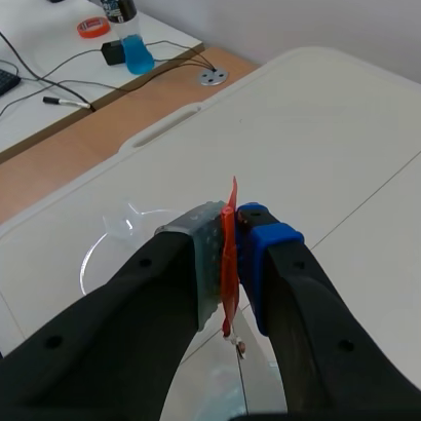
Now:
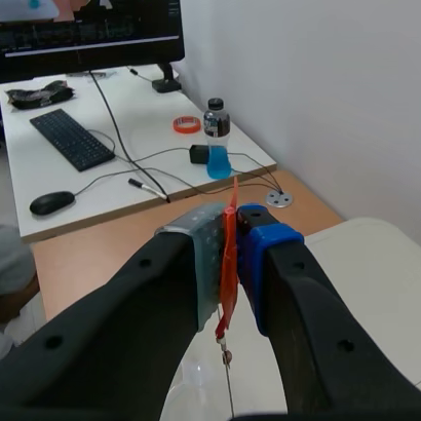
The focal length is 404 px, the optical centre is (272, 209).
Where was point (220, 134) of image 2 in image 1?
[126, 17]
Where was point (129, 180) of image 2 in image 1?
[44, 98]
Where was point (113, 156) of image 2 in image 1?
[18, 80]
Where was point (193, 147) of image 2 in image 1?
[105, 46]
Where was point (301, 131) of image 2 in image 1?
out of view
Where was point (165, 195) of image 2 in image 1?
[88, 104]
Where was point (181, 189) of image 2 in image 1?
[104, 94]
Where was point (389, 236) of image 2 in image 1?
[328, 59]
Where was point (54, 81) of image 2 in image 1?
out of view
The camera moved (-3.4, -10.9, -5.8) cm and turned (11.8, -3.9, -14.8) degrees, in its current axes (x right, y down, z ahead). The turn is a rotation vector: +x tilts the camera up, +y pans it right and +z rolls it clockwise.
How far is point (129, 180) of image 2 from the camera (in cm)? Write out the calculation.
Match in image 1: (44, 98)
Lens distortion: too large to triangulate
Estimated depth ≈ 111.5 cm
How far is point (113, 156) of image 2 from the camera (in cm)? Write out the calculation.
Match in image 1: (18, 80)
Lens distortion: too large to triangulate
Estimated depth ≈ 120.8 cm
